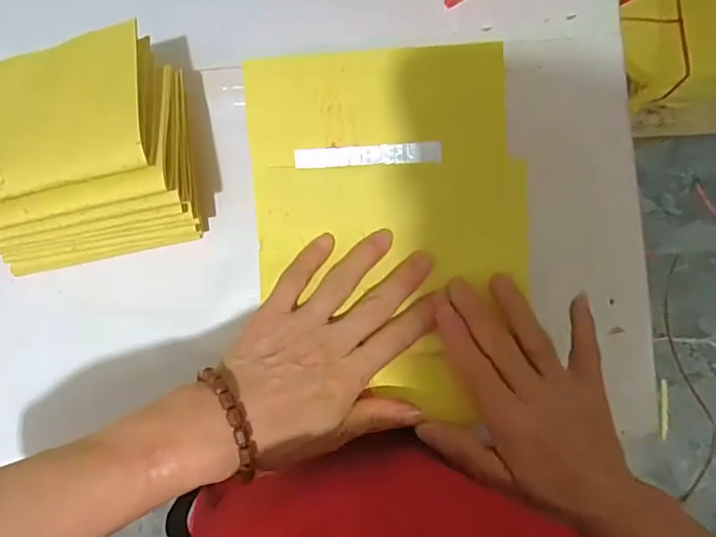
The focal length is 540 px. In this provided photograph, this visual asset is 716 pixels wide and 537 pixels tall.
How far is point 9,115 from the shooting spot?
34.5 cm

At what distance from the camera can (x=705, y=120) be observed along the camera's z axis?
4.358 ft

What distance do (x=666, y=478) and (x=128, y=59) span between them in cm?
147.7

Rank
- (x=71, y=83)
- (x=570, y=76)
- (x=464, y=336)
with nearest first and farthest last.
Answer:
(x=464, y=336) → (x=71, y=83) → (x=570, y=76)

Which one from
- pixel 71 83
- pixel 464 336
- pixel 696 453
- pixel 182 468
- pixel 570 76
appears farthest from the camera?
pixel 696 453

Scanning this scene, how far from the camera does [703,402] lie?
4.504ft

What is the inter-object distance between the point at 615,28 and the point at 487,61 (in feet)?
0.679

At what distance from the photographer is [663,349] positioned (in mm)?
1378

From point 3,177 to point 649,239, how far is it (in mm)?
1479

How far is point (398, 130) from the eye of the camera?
0.332 m

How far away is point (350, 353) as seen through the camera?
30.3cm

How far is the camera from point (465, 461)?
0.299m

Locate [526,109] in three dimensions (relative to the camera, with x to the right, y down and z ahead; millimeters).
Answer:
(138, -131, 459)

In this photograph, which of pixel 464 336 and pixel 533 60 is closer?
pixel 464 336

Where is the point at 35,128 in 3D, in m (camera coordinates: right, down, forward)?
(-0.210, -0.091, 0.342)

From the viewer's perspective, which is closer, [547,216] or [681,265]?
[547,216]

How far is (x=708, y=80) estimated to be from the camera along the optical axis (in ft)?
3.893

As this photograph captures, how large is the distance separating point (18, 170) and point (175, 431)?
0.205 m

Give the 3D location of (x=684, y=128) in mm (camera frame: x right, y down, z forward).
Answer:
(740, -319, 1293)

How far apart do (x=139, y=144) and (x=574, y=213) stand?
336mm

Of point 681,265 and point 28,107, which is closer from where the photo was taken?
point 28,107

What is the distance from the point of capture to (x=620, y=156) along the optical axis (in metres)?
0.450

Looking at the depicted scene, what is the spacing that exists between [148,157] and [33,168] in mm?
76
